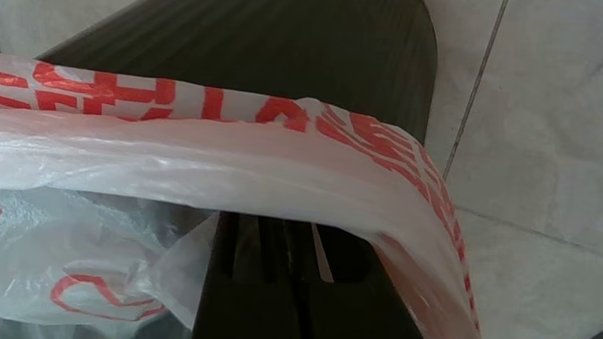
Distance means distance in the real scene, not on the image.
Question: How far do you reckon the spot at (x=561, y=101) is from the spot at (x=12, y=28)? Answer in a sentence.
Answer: The Euclidean distance from the spot at (x=561, y=101) to the spot at (x=12, y=28) measures 0.638 meters.

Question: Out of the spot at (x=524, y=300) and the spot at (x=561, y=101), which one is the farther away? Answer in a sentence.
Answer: Seen from the camera, of the spot at (x=524, y=300) and the spot at (x=561, y=101) the further one is the spot at (x=524, y=300).

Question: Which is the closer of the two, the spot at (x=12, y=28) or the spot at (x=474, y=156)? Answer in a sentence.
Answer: Checking the spot at (x=12, y=28) against the spot at (x=474, y=156), the one with less depth is the spot at (x=474, y=156).

